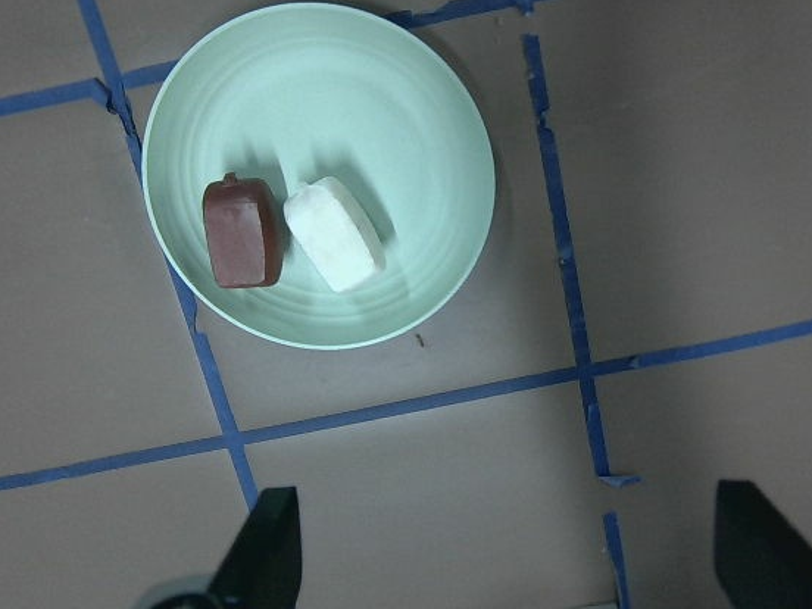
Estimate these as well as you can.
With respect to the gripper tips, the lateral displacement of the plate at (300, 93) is 10 cm left.
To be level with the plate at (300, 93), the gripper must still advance 25 cm.
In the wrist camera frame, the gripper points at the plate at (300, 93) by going up.
